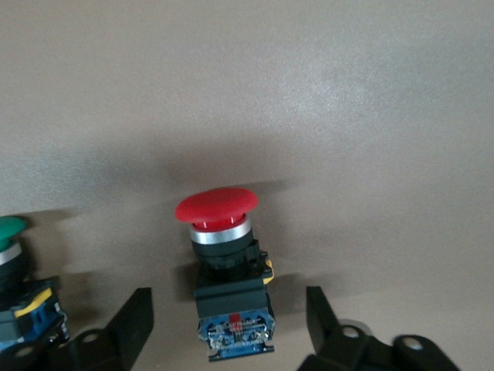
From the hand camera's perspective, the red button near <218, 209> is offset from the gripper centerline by 5.2 cm up.
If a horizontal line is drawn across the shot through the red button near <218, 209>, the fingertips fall below it.
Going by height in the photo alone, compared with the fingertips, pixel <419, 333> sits lower.
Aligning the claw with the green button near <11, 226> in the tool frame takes 11.1 cm left and 4.1 cm up.
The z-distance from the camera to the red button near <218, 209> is 13.7 cm.
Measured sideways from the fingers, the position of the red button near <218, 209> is 0.3 cm left.
